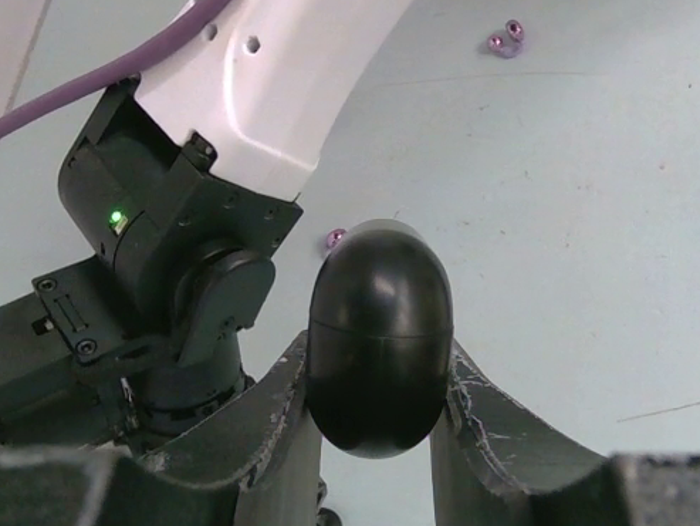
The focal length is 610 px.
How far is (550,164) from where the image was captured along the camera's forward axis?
44.6cm

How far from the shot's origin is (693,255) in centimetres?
39.0

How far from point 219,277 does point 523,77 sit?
13.63 inches

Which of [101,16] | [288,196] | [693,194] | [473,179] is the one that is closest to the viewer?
[288,196]

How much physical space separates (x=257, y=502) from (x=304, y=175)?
18.2 centimetres

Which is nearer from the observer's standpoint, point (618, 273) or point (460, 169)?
point (618, 273)

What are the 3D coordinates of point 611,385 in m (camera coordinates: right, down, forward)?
(0.169, 0.079, 0.382)

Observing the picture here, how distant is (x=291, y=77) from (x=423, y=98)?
313mm

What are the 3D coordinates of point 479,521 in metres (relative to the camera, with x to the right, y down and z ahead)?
(0.014, 0.028, 0.065)

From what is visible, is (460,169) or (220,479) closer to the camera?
(220,479)

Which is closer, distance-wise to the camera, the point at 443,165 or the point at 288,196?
the point at 288,196

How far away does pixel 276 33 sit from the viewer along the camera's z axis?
0.201 m

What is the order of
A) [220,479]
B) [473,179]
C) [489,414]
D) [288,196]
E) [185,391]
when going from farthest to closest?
1. [473,179]
2. [185,391]
3. [288,196]
4. [489,414]
5. [220,479]

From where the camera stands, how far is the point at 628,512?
3.3 cm

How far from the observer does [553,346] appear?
1.324 ft

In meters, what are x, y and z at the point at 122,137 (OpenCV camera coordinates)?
(-0.084, -0.047, 0.234)

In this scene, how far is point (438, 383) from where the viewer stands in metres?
0.098

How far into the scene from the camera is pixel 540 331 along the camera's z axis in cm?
41.0

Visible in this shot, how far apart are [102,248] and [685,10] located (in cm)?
44.6

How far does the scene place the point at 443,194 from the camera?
0.469 m

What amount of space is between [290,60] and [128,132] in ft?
0.234

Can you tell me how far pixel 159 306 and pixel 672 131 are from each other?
371 millimetres

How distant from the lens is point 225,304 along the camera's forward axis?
0.782 feet
